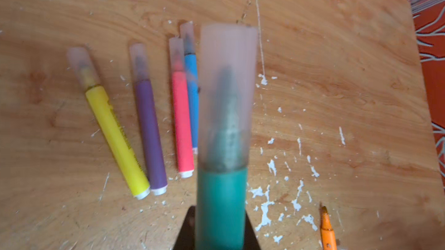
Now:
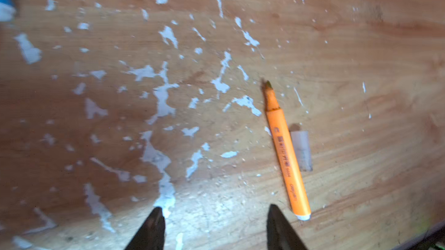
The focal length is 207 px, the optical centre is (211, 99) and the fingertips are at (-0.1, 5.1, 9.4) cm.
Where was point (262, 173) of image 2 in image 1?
out of view
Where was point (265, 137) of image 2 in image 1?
[319, 248]
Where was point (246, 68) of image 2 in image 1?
[311, 193]
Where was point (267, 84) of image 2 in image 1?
[324, 208]
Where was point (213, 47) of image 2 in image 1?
[294, 176]
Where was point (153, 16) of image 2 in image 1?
[265, 152]
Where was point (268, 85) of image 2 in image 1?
[325, 209]
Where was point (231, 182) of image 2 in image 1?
out of view
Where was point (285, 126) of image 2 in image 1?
[334, 244]
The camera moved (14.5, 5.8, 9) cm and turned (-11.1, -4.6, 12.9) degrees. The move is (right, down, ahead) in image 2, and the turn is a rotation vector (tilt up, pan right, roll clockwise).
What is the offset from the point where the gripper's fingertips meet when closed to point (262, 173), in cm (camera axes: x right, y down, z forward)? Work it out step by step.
Match in image 1: out of view, so can't triangulate
Estimated depth ≈ 19.3 cm
Right of the camera ≈ 4.8 cm
Down from the camera ≈ 6.5 cm
From the fingertips = (right, down, depth) - fingertips = (4.8, 6.5, 19.3) - (-0.1, 5.1, 9.4) = (4.9, 1.4, 9.9) cm
Would the fingertips close on that exact spot? no
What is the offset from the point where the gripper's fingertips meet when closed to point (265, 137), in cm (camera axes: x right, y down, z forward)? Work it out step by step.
Match in image 1: (319, 248)
Lens distortion: small
Without the rotation = (319, 248) rotated by (11.1, 4.6, -12.9) degrees = (354, 173)
Parallax in x = 354 - 265 = 89 px
Pixels from centre = 354 - 211 = 143 px
Depth = (focal length × move right - pixels from centre × move ahead) / parallax = (207 × 14.5 - 143 × 9) / 89 = (3001.5 - 1287) / 89 = 1714.5 / 89 = 19.3 cm
Right of the camera ≈ 5.1 cm
Down from the camera ≈ 3.3 cm
From the fingertips = (right, down, depth) - fingertips = (5.1, 3.3, 19.3) - (-0.1, 5.1, 9.4) = (5.2, -1.8, 9.9) cm
Would the fingertips close on that exact spot? no
